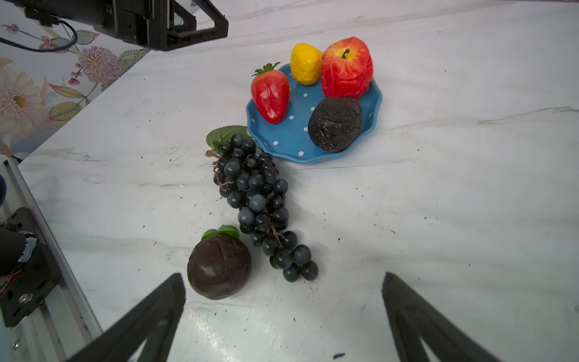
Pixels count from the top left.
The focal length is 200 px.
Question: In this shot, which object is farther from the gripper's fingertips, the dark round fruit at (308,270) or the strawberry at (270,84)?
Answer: the strawberry

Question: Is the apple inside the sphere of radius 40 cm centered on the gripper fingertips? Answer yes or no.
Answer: yes

